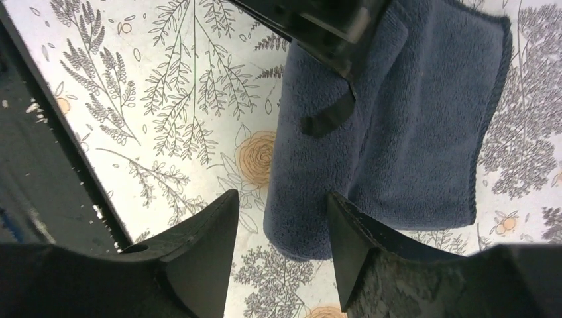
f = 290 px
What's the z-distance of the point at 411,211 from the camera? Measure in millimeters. 196
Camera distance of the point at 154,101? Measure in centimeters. 18.8
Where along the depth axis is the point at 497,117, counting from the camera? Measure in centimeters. 20.1
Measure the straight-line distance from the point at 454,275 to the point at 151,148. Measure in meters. 0.193
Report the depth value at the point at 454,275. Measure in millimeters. 42
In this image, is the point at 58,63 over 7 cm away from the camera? yes
